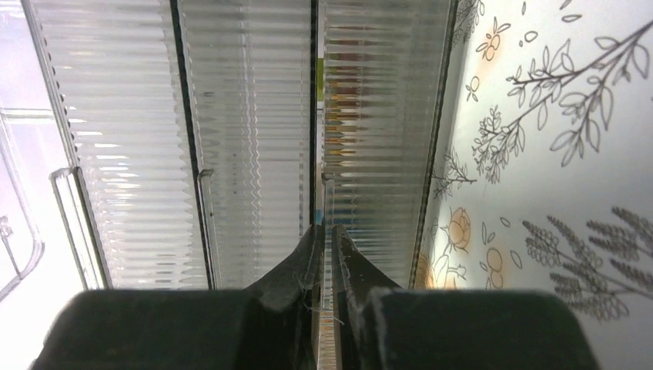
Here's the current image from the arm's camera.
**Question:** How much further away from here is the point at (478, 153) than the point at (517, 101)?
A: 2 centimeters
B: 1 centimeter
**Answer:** A

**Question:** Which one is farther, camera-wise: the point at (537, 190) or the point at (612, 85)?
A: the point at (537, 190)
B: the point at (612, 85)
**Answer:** A

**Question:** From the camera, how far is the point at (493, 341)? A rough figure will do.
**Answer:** 3 centimeters

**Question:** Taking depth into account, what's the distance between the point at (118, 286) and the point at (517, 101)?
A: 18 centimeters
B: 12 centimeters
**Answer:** A

